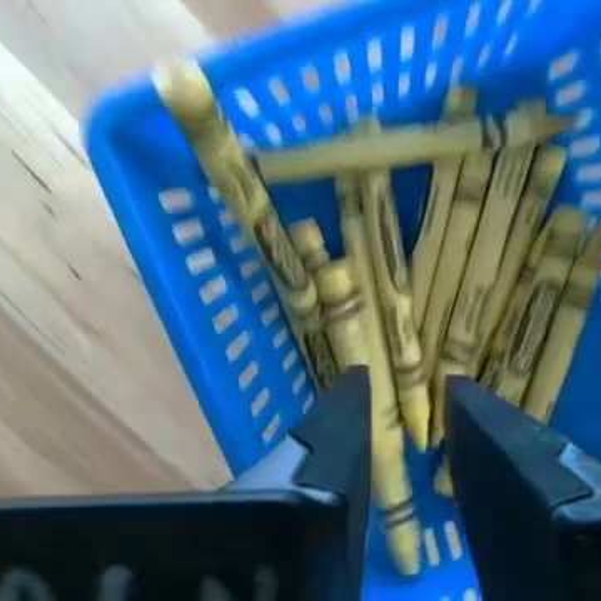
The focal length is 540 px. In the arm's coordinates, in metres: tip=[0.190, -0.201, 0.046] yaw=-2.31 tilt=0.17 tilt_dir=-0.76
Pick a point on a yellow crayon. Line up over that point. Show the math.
Yellow crayon: pixel (384, 393)
Spot straight below the gripper: (414, 365)
Gap right in the picture ≈ -0.007 m
Gap up in the picture ≈ -0.007 m
Picture right, in the arm's axes = (cos(yaw), sin(yaw)) = (cos(-2.31), sin(-2.31)) = (-0.674, -0.739)
Picture up, in the arm's axes = (-sin(yaw), cos(yaw)) = (0.739, -0.674)
Move = gap right × picture right + gap up × picture up = -0.007 × (-0.674, -0.739) + (-0.007) × (0.739, -0.674) = (0.000, 0.010) m
Goal = tip + move = (0.190, -0.201) + (0.000, 0.010) = (0.190, -0.191) m
Length of the move = √(0.000² + 0.010²) = 0.010 m
Lined up already (within 0.02 m)? 0.010 < 0.02, so yes
